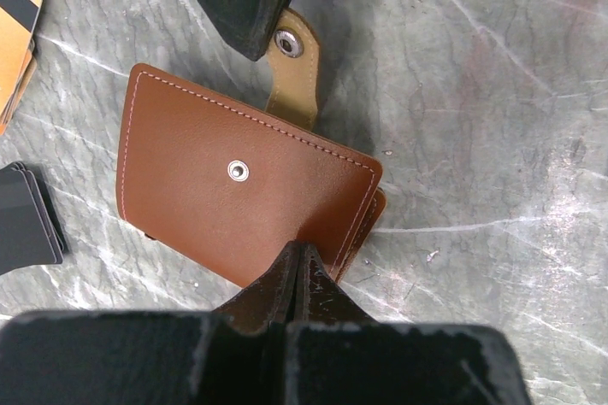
1. Length of the brown cover located at (307, 198) in centimetres?
10.8
2. Tell me how far into the scene the small metal stud located at (237, 167) sits, measured from the camera. In centimetres, please.
14.5
3. Length of the straight line joining the small metal stud located at (237, 167) and the brown cover located at (307, 198) in centimetres?
3.0
4. Camera distance of the brown cover located at (307, 198) in centimetres?
14.2
